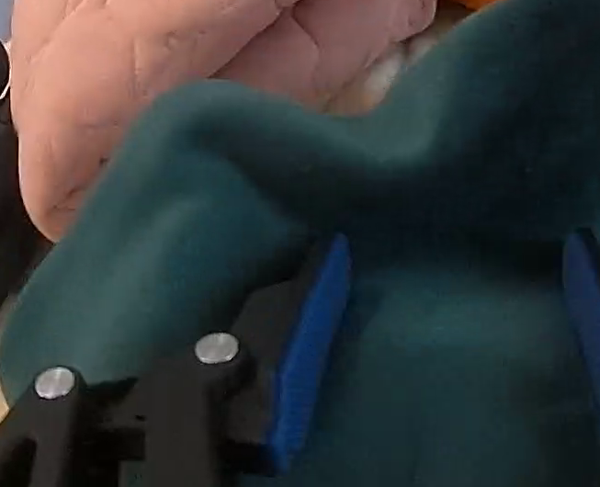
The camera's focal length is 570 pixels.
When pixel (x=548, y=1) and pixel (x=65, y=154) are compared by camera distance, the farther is pixel (x=65, y=154).
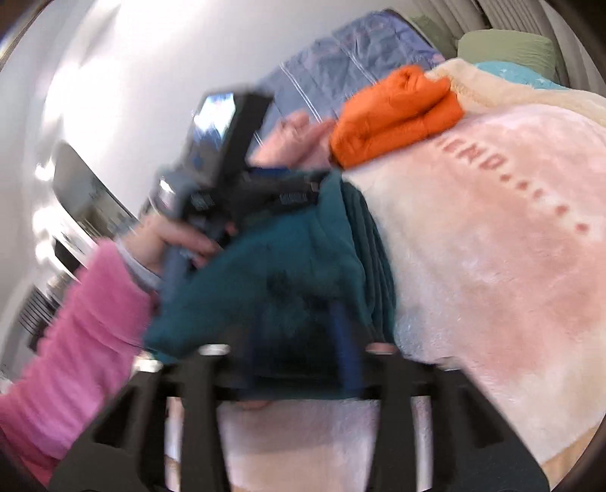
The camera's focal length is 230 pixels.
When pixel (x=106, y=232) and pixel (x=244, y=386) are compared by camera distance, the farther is pixel (x=106, y=232).
